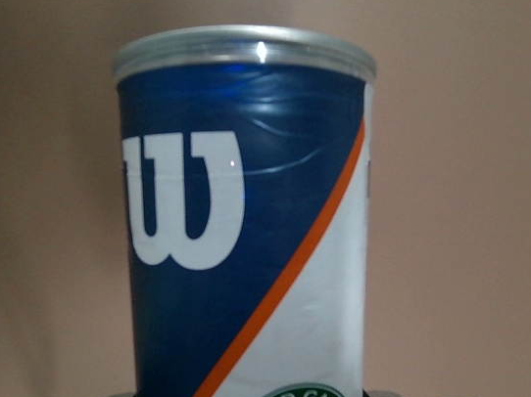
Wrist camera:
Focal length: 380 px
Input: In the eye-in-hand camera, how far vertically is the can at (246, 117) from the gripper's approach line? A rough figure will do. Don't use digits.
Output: nine centimetres up
